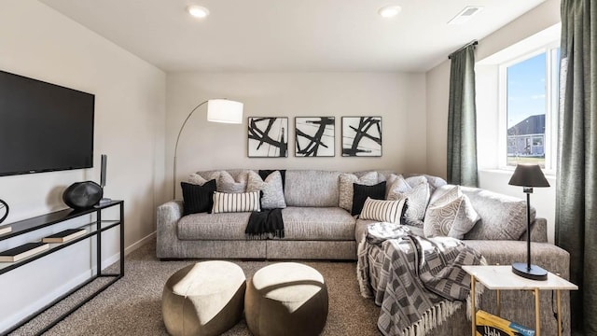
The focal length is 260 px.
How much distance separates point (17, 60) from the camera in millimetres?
1919

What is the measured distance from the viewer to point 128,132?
311 cm

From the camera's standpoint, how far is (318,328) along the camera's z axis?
1710 millimetres

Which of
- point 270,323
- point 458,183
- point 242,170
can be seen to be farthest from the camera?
point 242,170

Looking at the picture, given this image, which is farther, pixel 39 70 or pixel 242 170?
pixel 242 170

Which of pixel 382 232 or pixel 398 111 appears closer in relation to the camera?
pixel 382 232

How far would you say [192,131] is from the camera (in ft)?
13.0

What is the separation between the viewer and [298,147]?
394cm

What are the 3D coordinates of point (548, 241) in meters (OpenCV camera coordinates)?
(2.09, 0.61, 2.21)

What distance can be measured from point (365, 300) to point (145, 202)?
2958 mm

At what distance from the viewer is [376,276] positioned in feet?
6.77

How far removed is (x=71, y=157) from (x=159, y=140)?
158cm

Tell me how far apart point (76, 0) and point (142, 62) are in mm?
1334

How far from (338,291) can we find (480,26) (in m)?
2.80

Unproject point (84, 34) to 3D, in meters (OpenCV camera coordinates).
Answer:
(-2.01, -1.26, 2.49)

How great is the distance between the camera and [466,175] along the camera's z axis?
9.68ft

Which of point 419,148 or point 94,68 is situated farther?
point 419,148

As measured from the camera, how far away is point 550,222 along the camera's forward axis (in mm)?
2162

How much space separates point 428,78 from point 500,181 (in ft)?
6.26

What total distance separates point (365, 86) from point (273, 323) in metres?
3.37

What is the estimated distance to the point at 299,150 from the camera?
3.94 m

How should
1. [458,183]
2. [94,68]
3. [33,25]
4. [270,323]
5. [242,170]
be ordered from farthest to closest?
[242,170] > [458,183] > [94,68] > [33,25] > [270,323]

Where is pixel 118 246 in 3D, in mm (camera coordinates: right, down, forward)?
(-2037, 894, 3006)
